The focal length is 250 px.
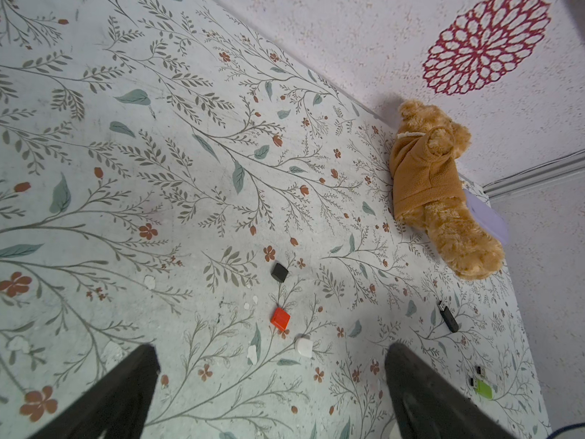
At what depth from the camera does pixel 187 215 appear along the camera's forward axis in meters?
0.245

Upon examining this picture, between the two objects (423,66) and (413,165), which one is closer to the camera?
(413,165)

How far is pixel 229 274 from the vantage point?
0.252 meters

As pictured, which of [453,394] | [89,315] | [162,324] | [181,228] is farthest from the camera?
[181,228]

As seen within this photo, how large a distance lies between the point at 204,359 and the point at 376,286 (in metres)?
0.259

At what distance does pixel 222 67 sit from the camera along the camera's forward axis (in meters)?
0.326

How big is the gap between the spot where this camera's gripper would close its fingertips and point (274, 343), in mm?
179

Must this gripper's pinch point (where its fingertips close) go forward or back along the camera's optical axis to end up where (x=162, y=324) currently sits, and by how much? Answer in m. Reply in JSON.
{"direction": "forward", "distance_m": 0.111}

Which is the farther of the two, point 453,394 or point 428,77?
point 428,77

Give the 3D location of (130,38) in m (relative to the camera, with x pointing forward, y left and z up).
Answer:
(0.265, 0.184, 0.192)

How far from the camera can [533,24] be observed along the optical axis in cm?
40.9

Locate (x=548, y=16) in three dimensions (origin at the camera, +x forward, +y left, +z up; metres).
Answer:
(0.400, -0.390, 0.291)

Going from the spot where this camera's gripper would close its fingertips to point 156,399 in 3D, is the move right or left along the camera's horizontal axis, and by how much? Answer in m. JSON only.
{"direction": "left", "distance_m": 0.103}

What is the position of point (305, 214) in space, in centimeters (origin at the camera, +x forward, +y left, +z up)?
(33.4, -1.6, 0.6)

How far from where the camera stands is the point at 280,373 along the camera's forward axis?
0.254 m

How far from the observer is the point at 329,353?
29.7cm

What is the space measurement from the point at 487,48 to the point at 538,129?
0.290m

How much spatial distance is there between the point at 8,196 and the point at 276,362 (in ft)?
0.872

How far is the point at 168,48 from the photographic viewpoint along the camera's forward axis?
11.33 inches

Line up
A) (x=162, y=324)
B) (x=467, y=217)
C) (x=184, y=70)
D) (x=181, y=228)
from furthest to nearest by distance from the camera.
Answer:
(x=467, y=217)
(x=184, y=70)
(x=181, y=228)
(x=162, y=324)

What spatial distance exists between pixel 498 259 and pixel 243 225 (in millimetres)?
346

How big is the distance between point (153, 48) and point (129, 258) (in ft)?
0.762

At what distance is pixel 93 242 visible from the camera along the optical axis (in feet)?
0.642

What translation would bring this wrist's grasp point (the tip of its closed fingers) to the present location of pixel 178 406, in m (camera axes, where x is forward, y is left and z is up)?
(0.102, 0.088, -0.095)

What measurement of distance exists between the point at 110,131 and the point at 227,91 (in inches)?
5.91

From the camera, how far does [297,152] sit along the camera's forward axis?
35.8 centimetres

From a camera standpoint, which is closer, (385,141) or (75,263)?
(75,263)
